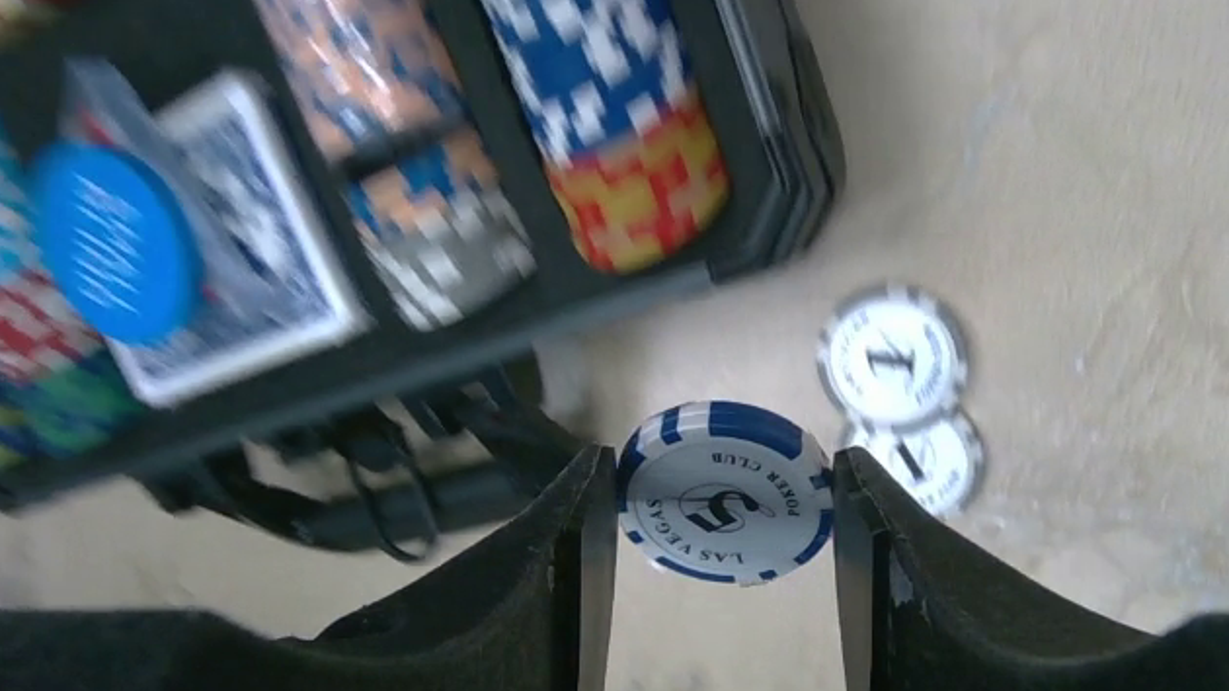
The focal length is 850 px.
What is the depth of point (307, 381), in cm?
23.0
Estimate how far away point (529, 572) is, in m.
0.089
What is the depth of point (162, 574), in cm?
37.0
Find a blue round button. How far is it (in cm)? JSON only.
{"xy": [116, 237], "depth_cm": 20.7}
